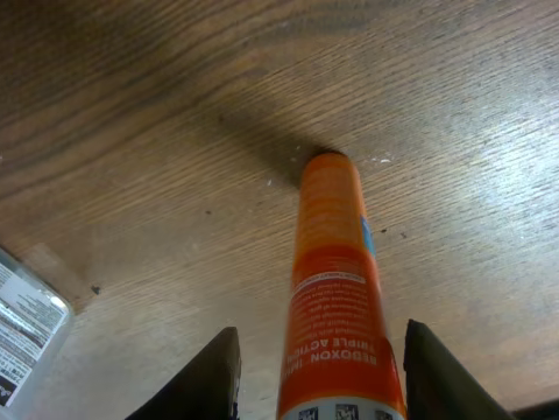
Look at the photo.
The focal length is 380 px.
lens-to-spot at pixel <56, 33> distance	15 cm.
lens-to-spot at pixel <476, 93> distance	16 cm.
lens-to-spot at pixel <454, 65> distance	15 cm.
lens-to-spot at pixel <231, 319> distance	23 cm.
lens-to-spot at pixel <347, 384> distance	7 cm.
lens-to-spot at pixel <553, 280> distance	21 cm.
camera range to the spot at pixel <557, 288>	22 cm.
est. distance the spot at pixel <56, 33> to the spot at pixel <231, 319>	17 cm.
